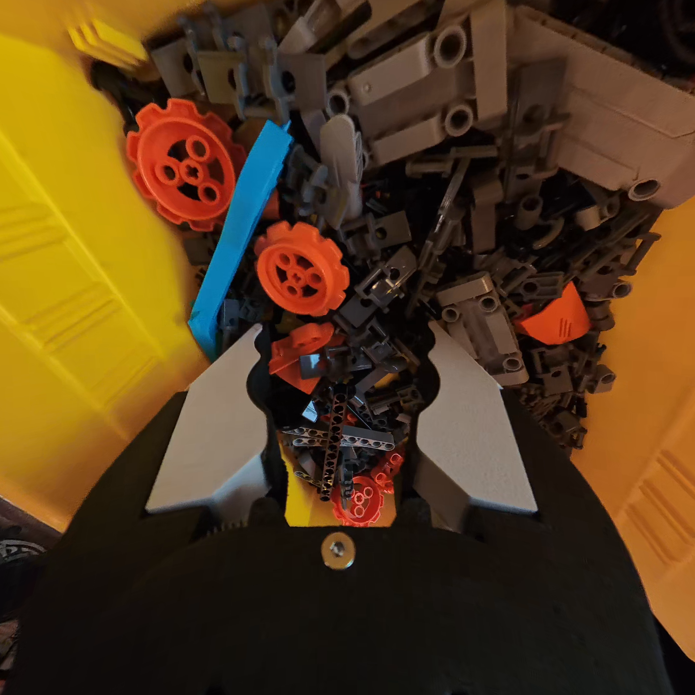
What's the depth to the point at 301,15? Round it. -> 0.08 meters or so.
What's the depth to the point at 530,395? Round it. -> 0.15 meters or so.
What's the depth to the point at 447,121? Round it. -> 0.08 meters or so.
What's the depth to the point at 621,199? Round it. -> 0.10 meters or so.
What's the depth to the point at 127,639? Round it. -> 0.04 meters or so.
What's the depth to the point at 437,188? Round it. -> 0.10 meters or so.
